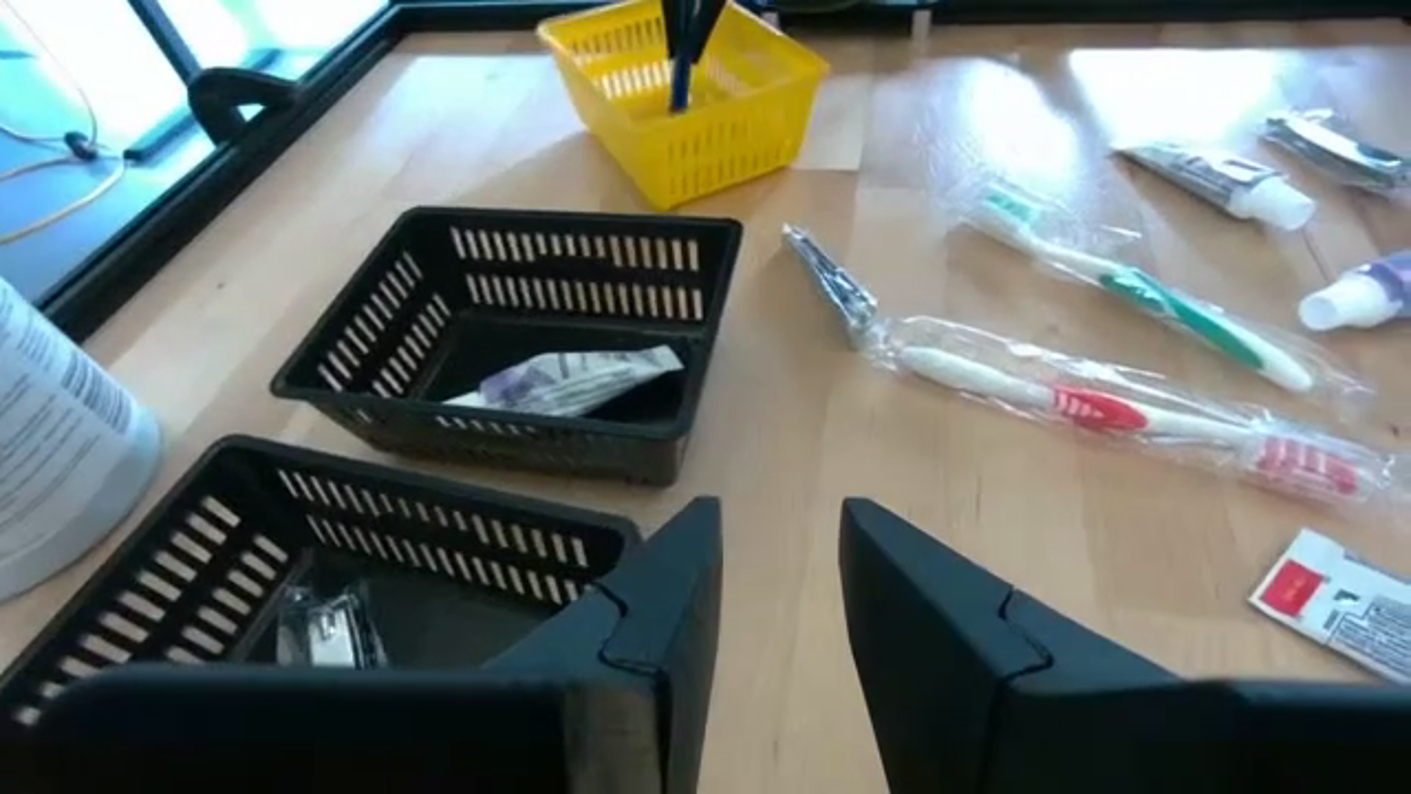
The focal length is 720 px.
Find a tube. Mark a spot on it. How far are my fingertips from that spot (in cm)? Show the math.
Where the fingertips would meet: at (778, 529), depth ≈ 11.0 cm
Tube: at (1242, 186), depth ≈ 33.2 cm
Ahead = object depth - fingertip depth = 33.2 - 11.0 = 22.2 cm
Right of the fingertips ≈ 23.9 cm
Down from the fingertips ≈ -12.2 cm
Distance = √(ahead² + right² + down²) = √(22.2² + 23.9² + (-12.2)²) = 34.8 cm
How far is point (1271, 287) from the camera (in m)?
0.310
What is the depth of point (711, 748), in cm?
21.1
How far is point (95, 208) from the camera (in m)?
2.106
